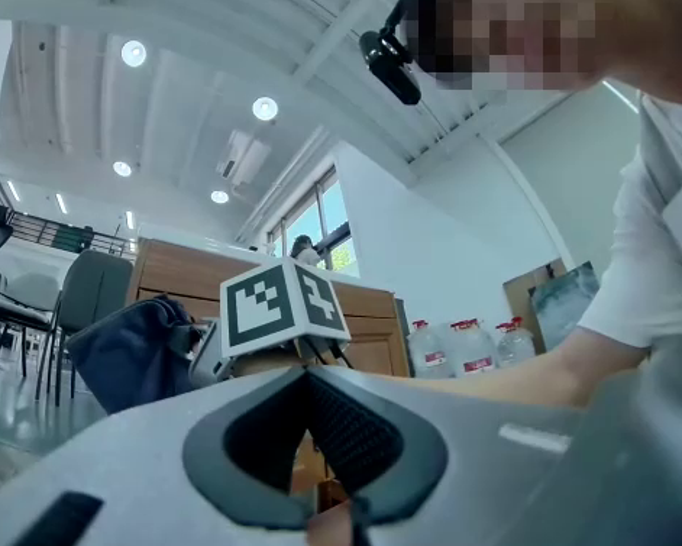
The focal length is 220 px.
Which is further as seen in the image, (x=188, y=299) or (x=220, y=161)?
(x=220, y=161)

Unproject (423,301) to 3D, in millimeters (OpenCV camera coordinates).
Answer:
(1000, 351, 2633)

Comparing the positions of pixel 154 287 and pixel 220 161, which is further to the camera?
pixel 220 161

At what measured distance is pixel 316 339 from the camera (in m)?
0.154

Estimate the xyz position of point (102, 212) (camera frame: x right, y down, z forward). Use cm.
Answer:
(-687.2, -174.8, 390.6)

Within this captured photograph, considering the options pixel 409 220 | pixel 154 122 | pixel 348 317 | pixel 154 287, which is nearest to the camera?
pixel 154 287

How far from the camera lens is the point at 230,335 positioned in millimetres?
138

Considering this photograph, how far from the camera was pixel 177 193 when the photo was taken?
5.686 m

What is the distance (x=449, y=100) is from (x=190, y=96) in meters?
5.270

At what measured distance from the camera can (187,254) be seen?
0.258m

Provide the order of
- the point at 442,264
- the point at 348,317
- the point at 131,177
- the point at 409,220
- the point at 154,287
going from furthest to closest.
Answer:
the point at 131,177
the point at 409,220
the point at 442,264
the point at 348,317
the point at 154,287

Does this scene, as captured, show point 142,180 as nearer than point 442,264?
No

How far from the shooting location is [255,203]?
6500mm

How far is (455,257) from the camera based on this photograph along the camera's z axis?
2435 millimetres

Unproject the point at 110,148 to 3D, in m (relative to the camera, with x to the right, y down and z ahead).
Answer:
(-6.357, -3.571, 3.493)

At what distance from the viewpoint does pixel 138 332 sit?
0.523 ft

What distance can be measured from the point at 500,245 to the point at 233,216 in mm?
7464

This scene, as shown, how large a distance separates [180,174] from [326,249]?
5.254 metres

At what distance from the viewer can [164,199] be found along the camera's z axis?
535.6 centimetres

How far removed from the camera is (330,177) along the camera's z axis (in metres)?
5.027

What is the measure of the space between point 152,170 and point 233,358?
7864mm

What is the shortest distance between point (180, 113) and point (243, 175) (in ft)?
7.828

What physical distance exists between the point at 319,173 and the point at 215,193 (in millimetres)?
3167
